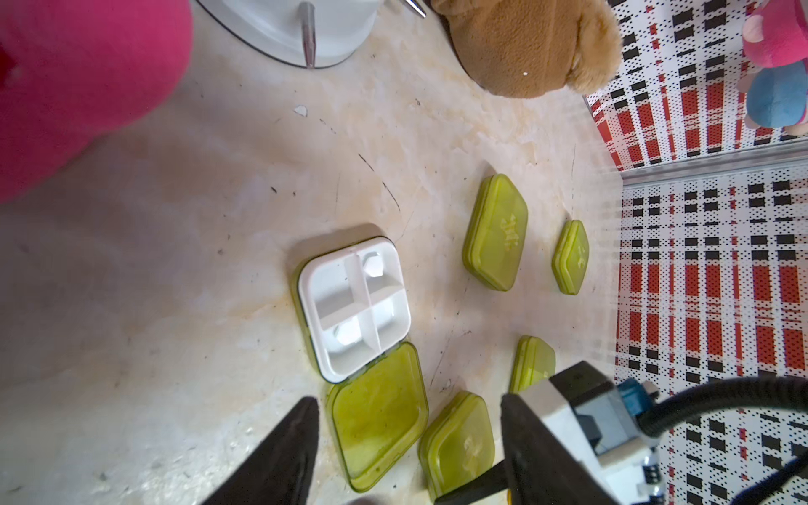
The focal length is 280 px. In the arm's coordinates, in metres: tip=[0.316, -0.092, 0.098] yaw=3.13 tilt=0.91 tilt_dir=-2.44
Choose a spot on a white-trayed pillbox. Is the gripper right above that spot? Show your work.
White-trayed pillbox: pixel (354, 306)
Where the gripper would land: (297, 355)
Offset right in the picture ≈ 0.025 m
Offset up in the picture ≈ 0.025 m
Picture right, in the arm's axes = (cos(yaw), sin(yaw)) = (cos(3.13), sin(3.13)) = (-1.000, 0.012)
Picture up, in the arm's axes = (-sin(yaw), cos(yaw)) = (-0.012, -1.000)
Move = offset right × picture right + offset up × picture up = 0.025 × (-1.000, 0.012) + 0.025 × (-0.012, -1.000) = (-0.025, -0.025) m
New position = tip + move = (0.316, -0.092) + (-0.025, -0.025) = (0.291, -0.117) m
Length of the move = √((-0.025)² + (-0.025)²) = 0.035 m
Lined up (within 0.02 m)? 0.035 ≥ 0.02, so no
